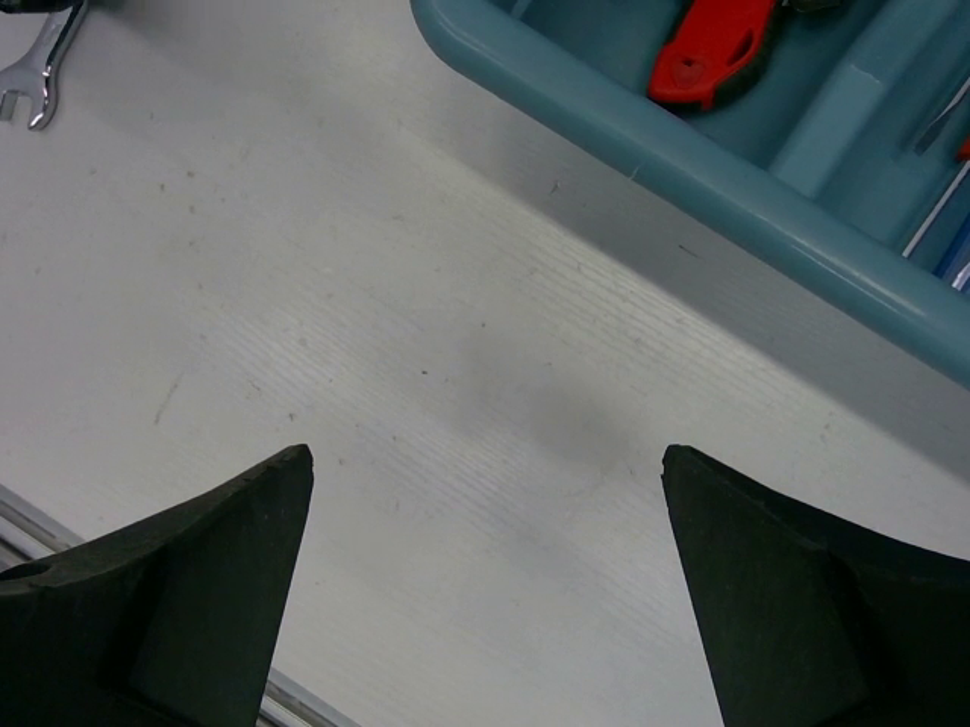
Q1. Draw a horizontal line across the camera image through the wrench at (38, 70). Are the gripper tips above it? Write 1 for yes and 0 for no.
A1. 0.

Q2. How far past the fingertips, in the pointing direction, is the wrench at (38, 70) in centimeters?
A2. 21.0 cm.

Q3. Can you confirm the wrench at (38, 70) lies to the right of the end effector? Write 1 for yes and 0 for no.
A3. 0

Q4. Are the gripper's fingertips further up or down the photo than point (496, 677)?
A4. Up.

